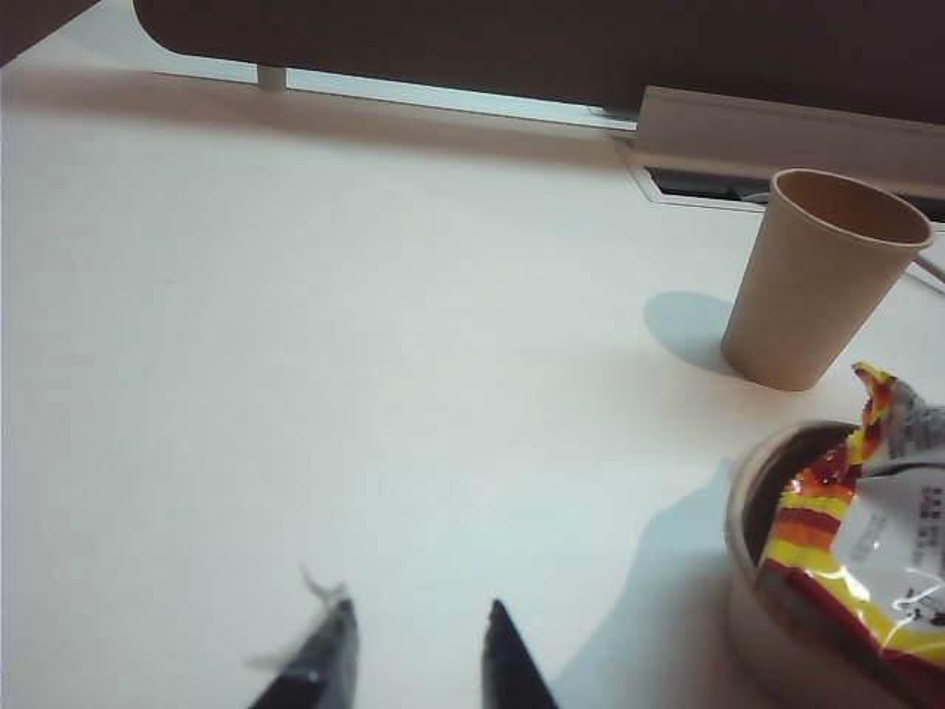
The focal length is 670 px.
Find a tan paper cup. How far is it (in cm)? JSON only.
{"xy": [837, 237], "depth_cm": 29.0}
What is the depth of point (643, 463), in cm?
29.4
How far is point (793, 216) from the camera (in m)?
0.303
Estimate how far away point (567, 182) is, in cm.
52.6
